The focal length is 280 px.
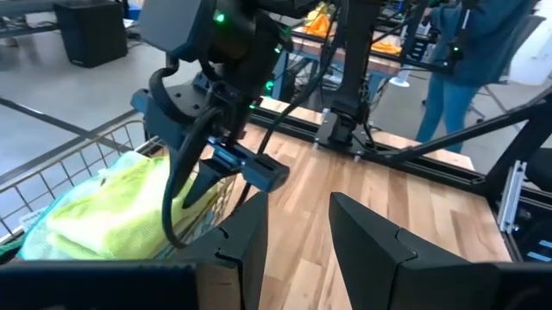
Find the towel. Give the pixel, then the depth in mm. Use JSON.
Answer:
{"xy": [122, 207], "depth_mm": 310}

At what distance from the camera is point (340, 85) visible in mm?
627

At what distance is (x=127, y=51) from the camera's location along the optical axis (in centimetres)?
341.6

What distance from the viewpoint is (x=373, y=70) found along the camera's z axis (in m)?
1.52

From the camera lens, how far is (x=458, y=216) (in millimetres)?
582

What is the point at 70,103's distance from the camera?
235.1cm

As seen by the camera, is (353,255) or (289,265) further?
(289,265)

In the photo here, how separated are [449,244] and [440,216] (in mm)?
73

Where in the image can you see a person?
(490, 47)

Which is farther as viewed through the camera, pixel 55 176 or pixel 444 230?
pixel 55 176

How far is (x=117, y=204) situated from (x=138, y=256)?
8.2 cm

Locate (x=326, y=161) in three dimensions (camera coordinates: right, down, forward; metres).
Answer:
(0.118, 0.010, 0.679)

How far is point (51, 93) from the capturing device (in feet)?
7.99

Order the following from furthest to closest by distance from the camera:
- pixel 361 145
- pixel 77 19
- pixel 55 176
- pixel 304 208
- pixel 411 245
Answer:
1. pixel 77 19
2. pixel 55 176
3. pixel 361 145
4. pixel 304 208
5. pixel 411 245

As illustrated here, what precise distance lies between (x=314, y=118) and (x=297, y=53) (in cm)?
97.8

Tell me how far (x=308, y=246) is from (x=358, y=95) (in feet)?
1.15

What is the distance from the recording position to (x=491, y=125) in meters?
0.56

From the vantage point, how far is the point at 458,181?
0.66 metres

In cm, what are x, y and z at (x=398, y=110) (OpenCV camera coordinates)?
(130.4, -50.9, 302.2)
